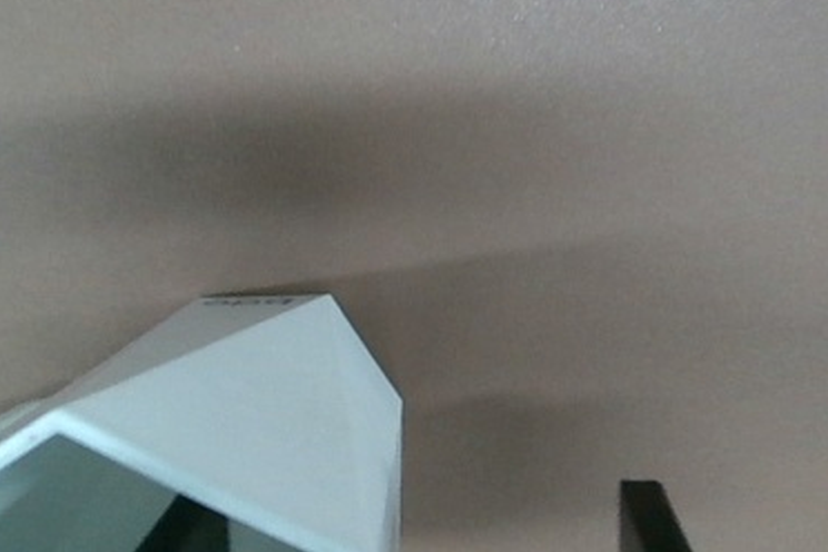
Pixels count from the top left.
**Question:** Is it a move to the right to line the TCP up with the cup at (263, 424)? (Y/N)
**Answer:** N

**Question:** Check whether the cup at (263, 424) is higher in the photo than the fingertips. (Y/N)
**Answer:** Y

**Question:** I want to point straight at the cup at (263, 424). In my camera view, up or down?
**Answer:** up

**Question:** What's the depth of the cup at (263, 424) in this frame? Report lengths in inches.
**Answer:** 5.3

